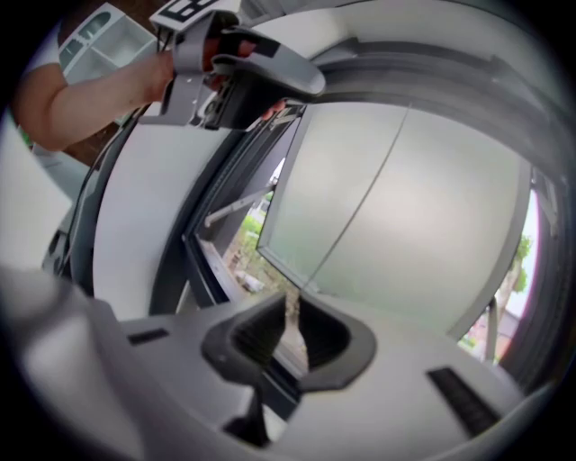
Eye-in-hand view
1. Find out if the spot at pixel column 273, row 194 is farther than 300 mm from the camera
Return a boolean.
True
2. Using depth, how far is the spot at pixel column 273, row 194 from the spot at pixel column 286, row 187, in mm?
66
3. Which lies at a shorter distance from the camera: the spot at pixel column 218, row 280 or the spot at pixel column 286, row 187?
spot at pixel column 218, row 280
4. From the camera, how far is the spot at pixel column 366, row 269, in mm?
360
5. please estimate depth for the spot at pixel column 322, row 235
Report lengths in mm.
455
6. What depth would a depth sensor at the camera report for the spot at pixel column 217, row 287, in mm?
252
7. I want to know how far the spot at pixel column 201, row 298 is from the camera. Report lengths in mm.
254
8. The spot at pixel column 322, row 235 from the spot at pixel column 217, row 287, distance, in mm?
348
